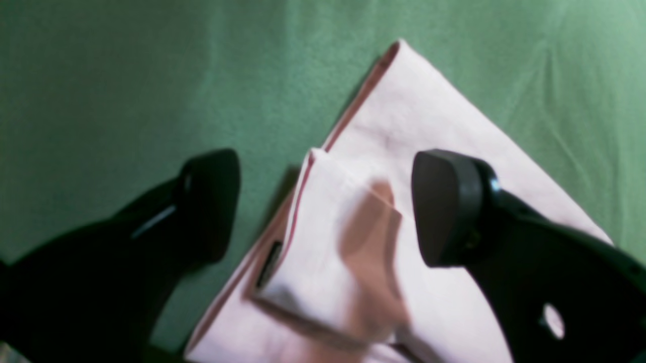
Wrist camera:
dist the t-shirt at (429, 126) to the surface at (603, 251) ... 0.100 m.
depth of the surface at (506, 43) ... 0.157 m.
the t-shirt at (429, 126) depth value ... 0.141 m.
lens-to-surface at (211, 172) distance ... 0.080 m.
